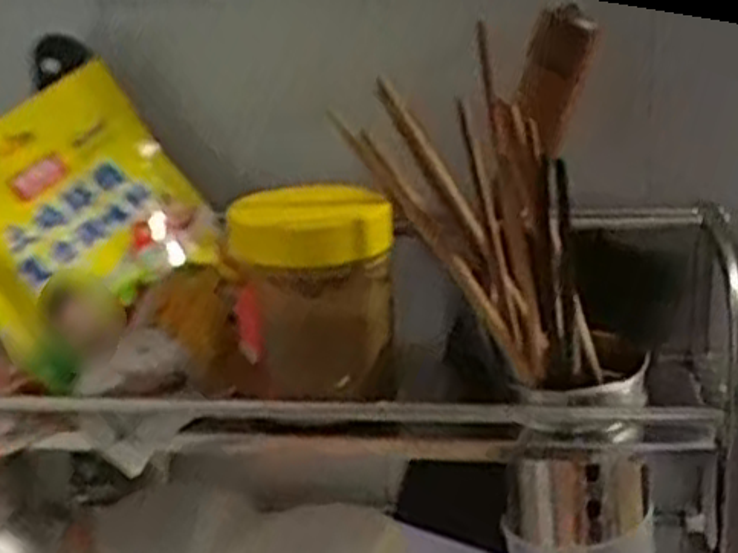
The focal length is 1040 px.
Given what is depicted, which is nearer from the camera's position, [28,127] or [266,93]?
[28,127]

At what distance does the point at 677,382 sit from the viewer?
55.9 cm

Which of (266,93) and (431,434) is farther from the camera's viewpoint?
(266,93)

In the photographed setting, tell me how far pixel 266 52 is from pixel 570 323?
25.8cm

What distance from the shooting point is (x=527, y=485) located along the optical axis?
20.25 inches

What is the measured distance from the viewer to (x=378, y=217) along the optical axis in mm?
494

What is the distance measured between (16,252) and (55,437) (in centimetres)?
9.4

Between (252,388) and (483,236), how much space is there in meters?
0.143

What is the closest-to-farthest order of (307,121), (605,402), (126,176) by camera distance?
(605,402) → (126,176) → (307,121)

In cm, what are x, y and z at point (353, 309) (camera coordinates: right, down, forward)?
(-0.7, 1.6, 48.9)

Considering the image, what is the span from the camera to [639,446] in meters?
0.486

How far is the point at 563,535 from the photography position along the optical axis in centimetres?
53.0

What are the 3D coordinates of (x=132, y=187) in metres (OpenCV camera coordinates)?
(-0.124, -0.047, 0.541)

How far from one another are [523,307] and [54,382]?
9.11 inches

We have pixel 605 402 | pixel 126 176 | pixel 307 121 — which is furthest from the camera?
pixel 307 121

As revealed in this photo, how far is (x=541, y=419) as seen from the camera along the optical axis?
1.585 ft

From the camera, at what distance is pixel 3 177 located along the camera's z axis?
20.48 inches

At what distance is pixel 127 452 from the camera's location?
1.682ft

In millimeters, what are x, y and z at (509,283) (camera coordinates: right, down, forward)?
(64, 3, 473)

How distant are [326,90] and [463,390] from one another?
0.188 m

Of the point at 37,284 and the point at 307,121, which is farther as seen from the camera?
the point at 307,121

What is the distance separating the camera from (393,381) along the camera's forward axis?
0.536 meters

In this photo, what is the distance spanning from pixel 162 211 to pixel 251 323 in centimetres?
9.2
